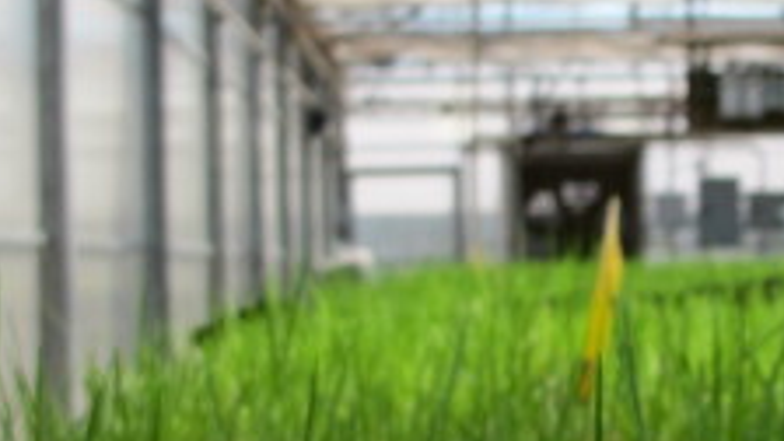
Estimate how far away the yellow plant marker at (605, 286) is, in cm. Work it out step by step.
Edge pixels: (620, 204), (586, 401)
Physical size across the view ≈ 15.4 cm
Size in the image = √((620 - 586)² + (401 - 204)²) = 200 px
Focal length ≈ 1300 px
Distance from the camera = focal length × physical size / size in the image = 1300 × 15.4 / 200 = 100.1 cm
